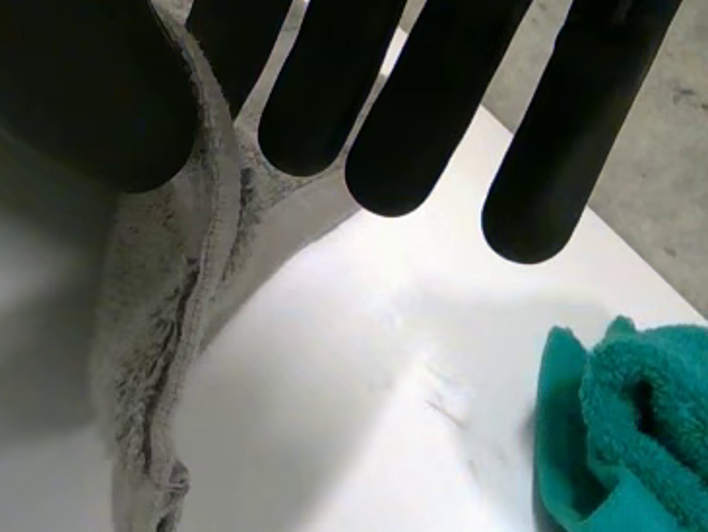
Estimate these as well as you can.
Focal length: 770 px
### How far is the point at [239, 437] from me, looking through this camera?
~20.3 cm

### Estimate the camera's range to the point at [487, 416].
~29.2 cm

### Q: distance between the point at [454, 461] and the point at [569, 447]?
~6.4 cm

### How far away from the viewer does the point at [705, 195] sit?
~59.4 cm

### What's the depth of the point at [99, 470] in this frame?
~16.6 cm

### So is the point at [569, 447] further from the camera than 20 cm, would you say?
Yes

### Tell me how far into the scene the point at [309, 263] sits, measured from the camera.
~27.9 cm

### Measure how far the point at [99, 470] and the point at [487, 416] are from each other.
~16.4 cm

